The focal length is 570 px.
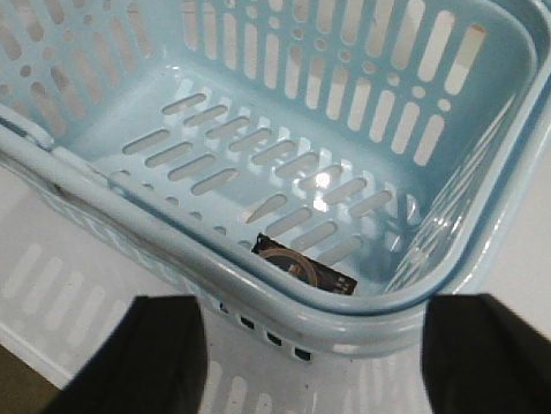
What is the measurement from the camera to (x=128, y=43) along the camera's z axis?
1.433ft

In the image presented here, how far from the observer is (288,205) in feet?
1.385

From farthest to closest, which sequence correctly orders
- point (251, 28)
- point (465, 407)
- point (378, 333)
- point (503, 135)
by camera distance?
point (251, 28) > point (503, 135) > point (378, 333) > point (465, 407)

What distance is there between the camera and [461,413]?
3.54 inches

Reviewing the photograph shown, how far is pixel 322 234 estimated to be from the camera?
0.411 meters

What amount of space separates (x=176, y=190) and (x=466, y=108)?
21.3 centimetres

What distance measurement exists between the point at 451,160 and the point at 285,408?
0.196 m

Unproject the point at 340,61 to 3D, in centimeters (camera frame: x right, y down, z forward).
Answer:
(4.5, -10.0, 38.7)

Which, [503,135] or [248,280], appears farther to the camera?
[503,135]

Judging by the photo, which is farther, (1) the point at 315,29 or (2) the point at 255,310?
(1) the point at 315,29

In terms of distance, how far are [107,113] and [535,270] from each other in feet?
1.133

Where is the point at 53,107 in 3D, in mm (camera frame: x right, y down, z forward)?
(-154, -69, 401)

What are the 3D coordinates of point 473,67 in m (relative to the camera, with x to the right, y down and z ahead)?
(0.117, -0.082, 0.329)

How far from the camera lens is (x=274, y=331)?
205mm

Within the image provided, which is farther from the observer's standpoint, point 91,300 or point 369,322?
point 91,300

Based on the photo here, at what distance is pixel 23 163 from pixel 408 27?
230 mm

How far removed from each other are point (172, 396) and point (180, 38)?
415 millimetres

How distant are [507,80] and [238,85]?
229mm

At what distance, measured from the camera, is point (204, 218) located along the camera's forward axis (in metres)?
0.415

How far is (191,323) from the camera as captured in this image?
0.104 m

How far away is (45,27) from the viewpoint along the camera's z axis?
1.193 feet

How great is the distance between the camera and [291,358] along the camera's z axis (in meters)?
0.375

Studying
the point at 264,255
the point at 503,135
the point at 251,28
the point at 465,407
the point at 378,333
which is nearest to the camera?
the point at 465,407
